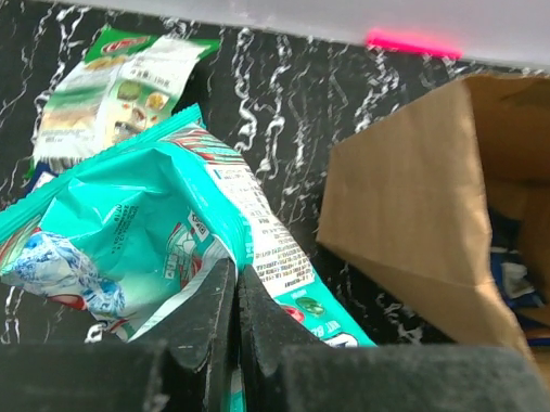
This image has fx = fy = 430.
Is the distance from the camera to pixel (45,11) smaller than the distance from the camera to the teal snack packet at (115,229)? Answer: No
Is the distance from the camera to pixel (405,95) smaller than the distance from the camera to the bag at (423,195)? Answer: No
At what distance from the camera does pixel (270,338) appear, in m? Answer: It's roughly 0.081 metres from the lens.
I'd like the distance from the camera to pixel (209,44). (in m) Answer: Pixel (209,44) sits about 0.592 metres away.
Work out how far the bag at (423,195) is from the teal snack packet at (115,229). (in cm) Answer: 20.7 centimetres or so.
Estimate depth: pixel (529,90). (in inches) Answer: Looks like 10.5 inches.
